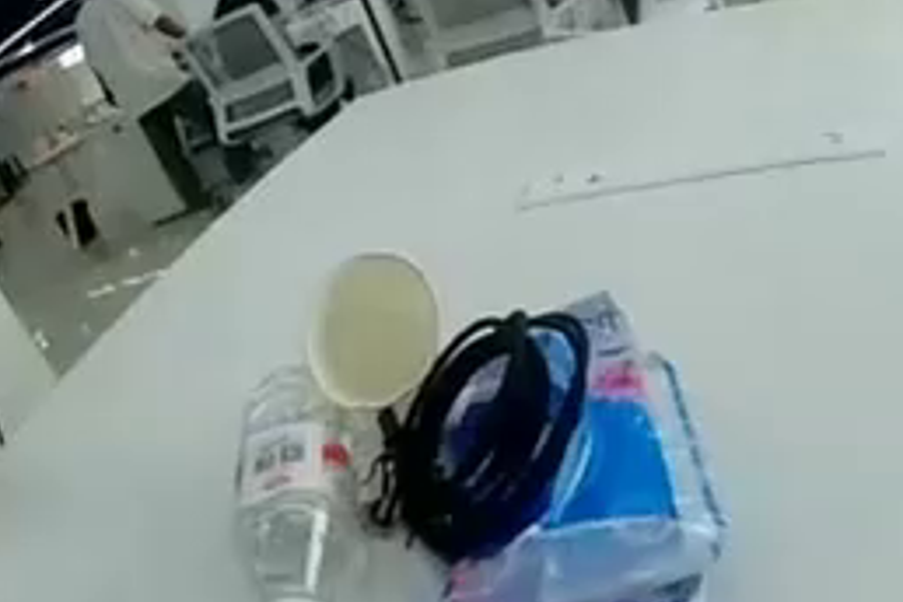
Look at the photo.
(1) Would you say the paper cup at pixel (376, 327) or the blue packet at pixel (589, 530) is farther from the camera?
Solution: The paper cup.
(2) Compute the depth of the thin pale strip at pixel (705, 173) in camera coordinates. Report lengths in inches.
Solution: 20.6 inches.
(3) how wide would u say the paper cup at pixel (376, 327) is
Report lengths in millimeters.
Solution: 65 millimeters.
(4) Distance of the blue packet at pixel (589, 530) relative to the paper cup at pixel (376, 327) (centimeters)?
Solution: 15.9 centimeters.
